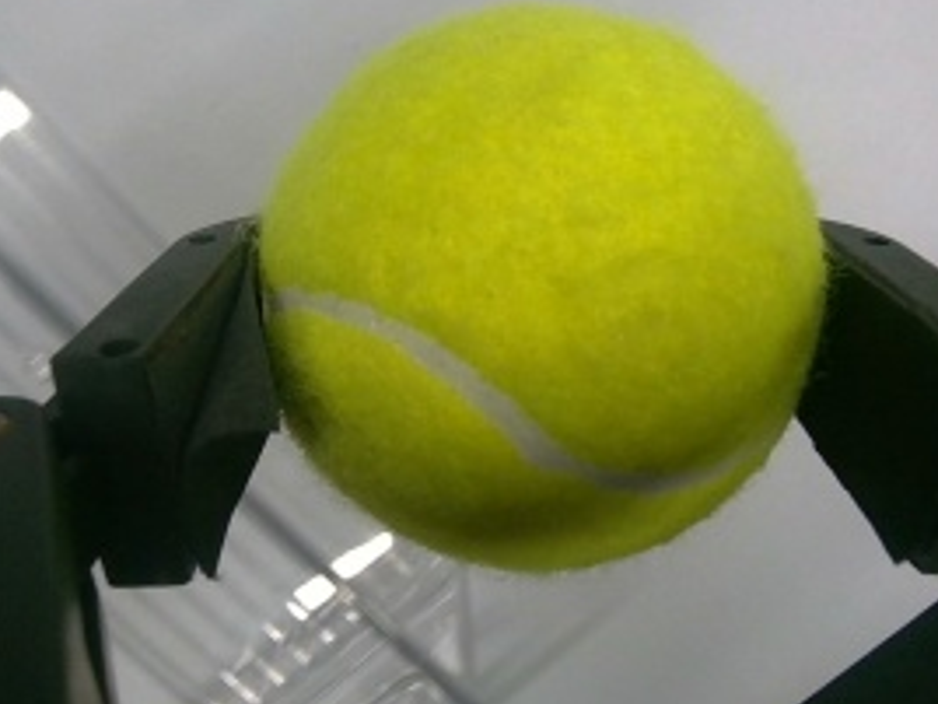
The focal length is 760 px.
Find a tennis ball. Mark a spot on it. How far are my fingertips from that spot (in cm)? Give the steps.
Where the fingertips would meet: pixel (530, 282), depth ≈ 10.8 cm
Tennis ball: pixel (544, 267), depth ≈ 7.7 cm
Ahead = object depth − fingertip depth = 7.7 − 10.8 = -3.1 cm
Right of the fingertips ≈ 0.0 cm
Down from the fingertips ≈ 0.0 cm
Straight-line distance = √(ahead² + right² + down²) = √((-3.1)² + 0.0² + 0.0²) = 3.1 cm
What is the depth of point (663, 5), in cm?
20.3
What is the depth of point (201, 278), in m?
0.089
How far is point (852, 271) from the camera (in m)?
0.095
